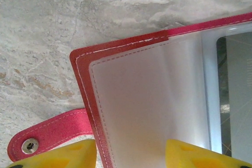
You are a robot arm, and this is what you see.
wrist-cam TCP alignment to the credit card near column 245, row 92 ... right: 6.0 cm, up: 2.9 cm
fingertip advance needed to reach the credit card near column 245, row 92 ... 1.1 cm
